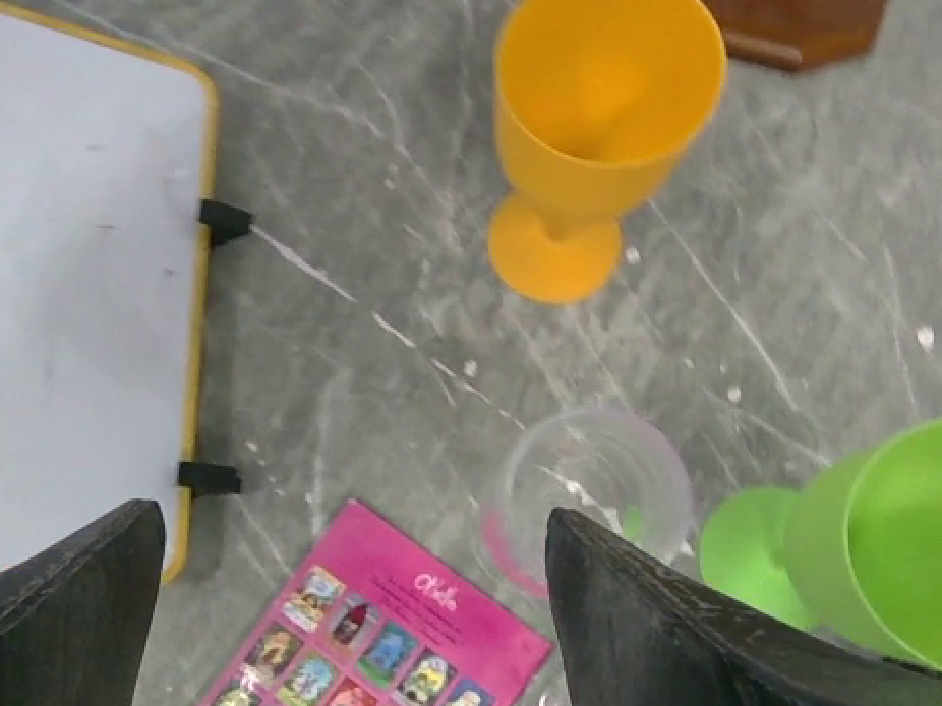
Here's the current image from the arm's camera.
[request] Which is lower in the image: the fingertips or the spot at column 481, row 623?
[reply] the spot at column 481, row 623
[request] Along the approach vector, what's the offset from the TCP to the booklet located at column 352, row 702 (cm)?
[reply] 7.2cm
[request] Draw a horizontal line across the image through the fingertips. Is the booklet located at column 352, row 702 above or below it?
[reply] below
